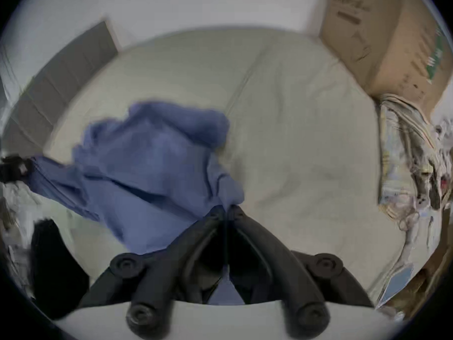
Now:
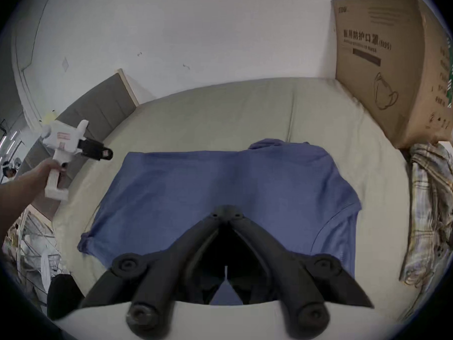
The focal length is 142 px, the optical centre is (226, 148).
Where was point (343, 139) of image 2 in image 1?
[312, 66]
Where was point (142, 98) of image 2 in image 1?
[125, 41]
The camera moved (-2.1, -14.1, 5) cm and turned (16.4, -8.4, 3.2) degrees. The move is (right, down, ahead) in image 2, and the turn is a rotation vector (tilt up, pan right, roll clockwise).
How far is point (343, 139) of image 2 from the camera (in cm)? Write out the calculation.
Match in image 1: (312, 66)
Lens distortion: too large to triangulate
Depth ≈ 30.3 cm
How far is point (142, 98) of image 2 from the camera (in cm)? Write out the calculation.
Match in image 1: (125, 41)
Lens distortion: too large to triangulate
Depth ≈ 104.0 cm
